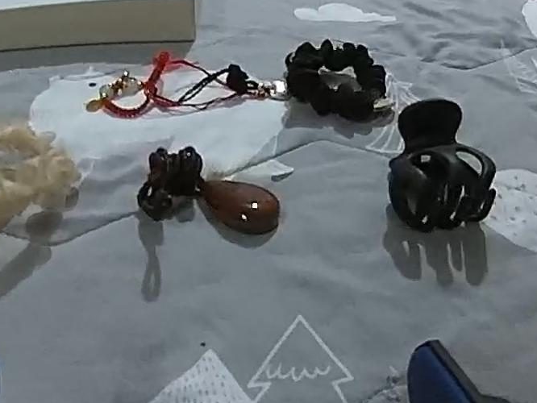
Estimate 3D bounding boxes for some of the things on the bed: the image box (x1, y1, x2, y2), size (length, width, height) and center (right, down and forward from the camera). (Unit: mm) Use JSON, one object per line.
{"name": "brown pendant necklace", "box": [137, 147, 281, 235], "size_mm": [58, 32, 17], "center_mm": [-26, -4, 209]}

